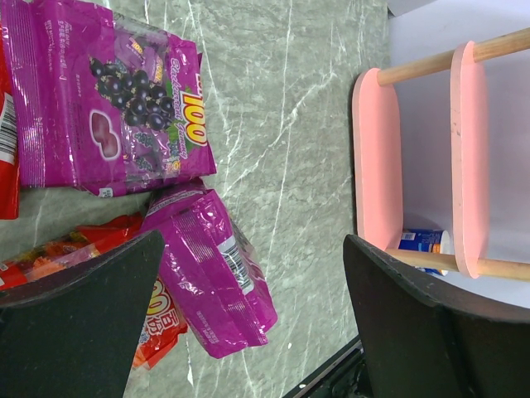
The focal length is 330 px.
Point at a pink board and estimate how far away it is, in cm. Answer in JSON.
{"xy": [469, 149], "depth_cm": 51.1}
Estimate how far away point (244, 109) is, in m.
0.439
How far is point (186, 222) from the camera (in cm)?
23.6
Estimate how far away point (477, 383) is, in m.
0.060
